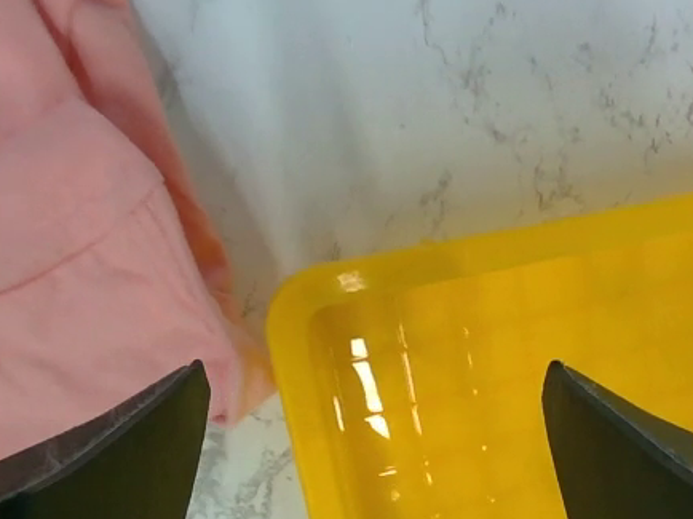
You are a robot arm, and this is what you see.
Q1. In the approach direction, what's the distance between the fingertips and the wrinkled pink cloth near (x=53, y=270), in inches? A rough figure will do.
A1. 3

Q2. What direction, left or right, puts the gripper in line with the wrinkled pink cloth near (x=53, y=270)?
A2. left

